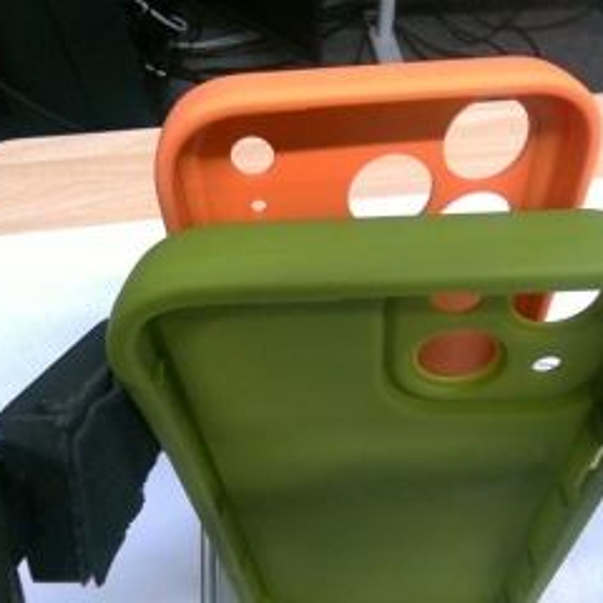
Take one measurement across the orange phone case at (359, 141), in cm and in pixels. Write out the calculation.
Actual size ≈ 7.4 cm
Opposite edges: (157, 153), (601, 128)
Size in pixels = √((601 − 157)² + (153 − 128)²) = 445 px
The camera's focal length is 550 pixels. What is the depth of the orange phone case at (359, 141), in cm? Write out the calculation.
Depth = focal length × actual size ÷ size in pixels = 550 × 7.4 ÷ 445 = 9.1 cm
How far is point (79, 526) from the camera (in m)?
0.067
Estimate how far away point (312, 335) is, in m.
0.072
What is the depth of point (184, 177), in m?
0.083
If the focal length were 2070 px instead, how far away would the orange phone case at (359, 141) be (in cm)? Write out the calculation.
Depth = focal length × actual size ÷ size in pixels = 2070 × 7.4 ÷ 445 = 34.4 cm
